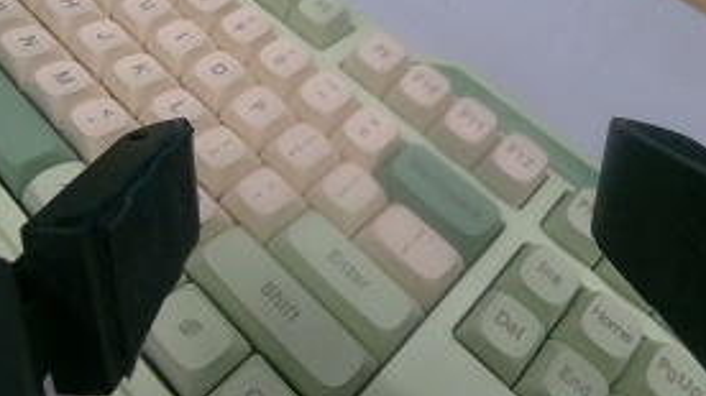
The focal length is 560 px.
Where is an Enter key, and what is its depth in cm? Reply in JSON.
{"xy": [346, 279], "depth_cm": 13.9}
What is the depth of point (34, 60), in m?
0.163
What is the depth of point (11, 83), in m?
0.160
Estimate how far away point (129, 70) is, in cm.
16.8
